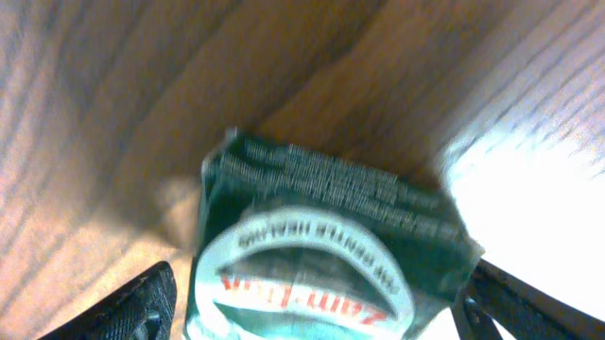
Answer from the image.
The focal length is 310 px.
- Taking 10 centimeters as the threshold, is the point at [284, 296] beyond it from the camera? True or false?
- false
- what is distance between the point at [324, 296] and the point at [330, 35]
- 6.4 centimeters
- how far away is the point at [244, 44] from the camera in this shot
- 7.7 centimeters
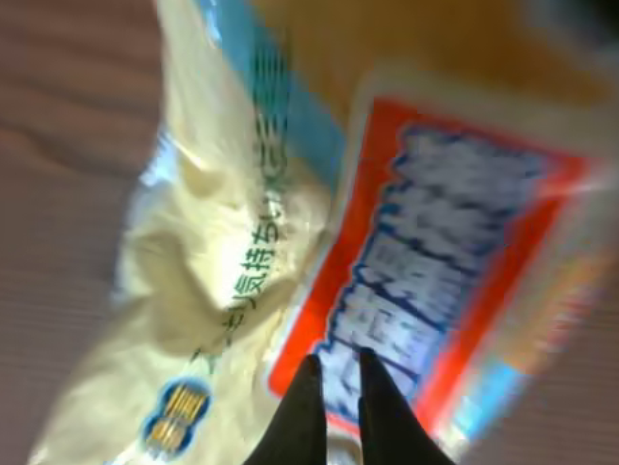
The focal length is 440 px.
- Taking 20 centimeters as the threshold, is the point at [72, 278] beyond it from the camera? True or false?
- false
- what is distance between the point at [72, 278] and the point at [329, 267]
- 9.1 centimeters
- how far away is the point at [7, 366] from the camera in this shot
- 17.5 centimeters
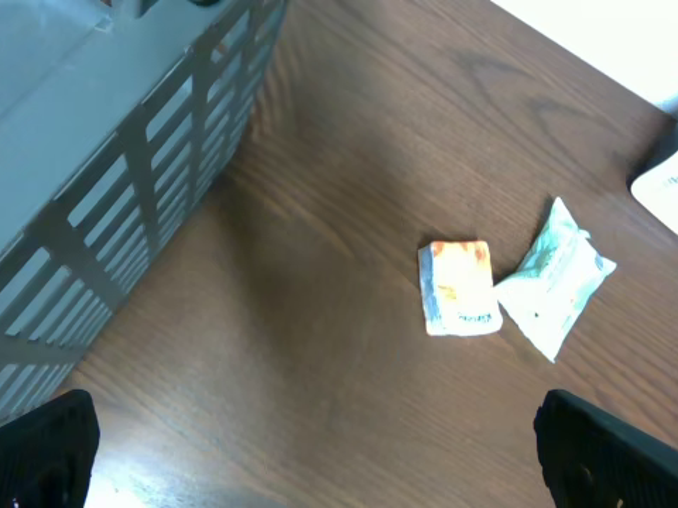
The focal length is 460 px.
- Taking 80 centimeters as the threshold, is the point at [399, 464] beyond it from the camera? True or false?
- false
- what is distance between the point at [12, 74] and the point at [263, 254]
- 23.2 centimeters
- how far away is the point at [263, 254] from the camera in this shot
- 36.3 centimeters
